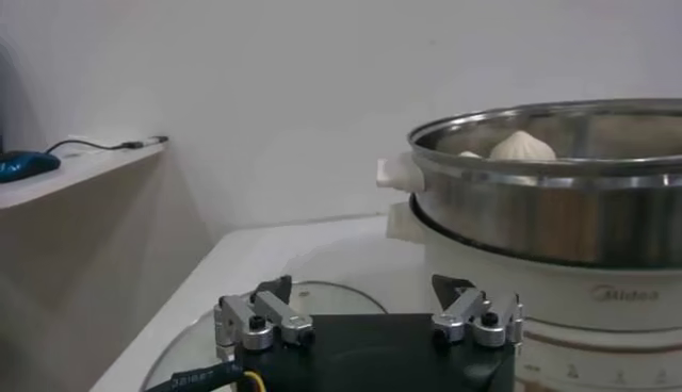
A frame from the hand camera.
Prompt: The spot at pixel (628, 26) or the spot at pixel (523, 366): which one is nearer the camera? Reply in plain English.
Response: Looks like the spot at pixel (523, 366).

Prompt: How much distance separates the camera from the spot at pixel (456, 164)? Use centimeters. Reply in plain English.
Response: Estimated at 27.4 centimeters.

Prompt: How far are the spot at pixel (604, 51) and the spot at pixel (386, 262) from each other? Use centimeters. Reply in plain English.
Response: approx 53.2 centimeters

Prompt: How far off is the spot at pixel (383, 234) from whoever took this picture? Use centimeters. Reply in plain English.
Response: The camera is 66.4 centimeters from the spot at pixel (383, 234).

